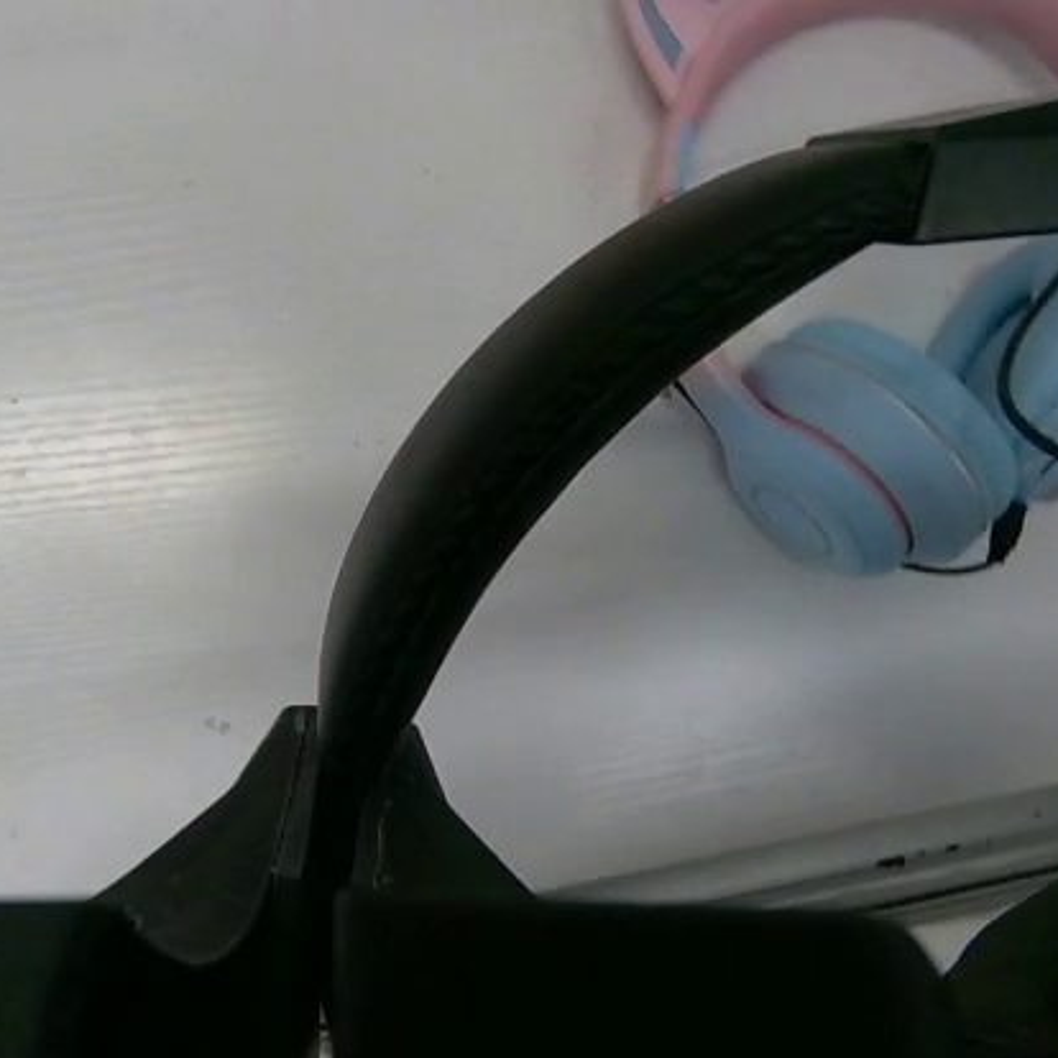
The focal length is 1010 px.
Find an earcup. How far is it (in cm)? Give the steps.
Position in the image: (839, 376)
Edge pixels: (801, 327), (988, 526)
Size in the image = sqrt((988 - 801)^2 + (526 - 327)^2) = 273 px
Real size: about 8.3 cm
Depth = focal length * real size / size in the image = 1010 * 8.3 / 273 = 30.7 cm
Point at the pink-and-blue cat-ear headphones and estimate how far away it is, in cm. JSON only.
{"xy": [880, 453], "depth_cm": 29.2}
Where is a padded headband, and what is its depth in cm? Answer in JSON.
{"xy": [696, 44], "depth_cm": 31.9}
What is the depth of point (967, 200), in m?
0.10
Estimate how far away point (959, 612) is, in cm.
38.1
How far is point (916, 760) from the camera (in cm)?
38.6
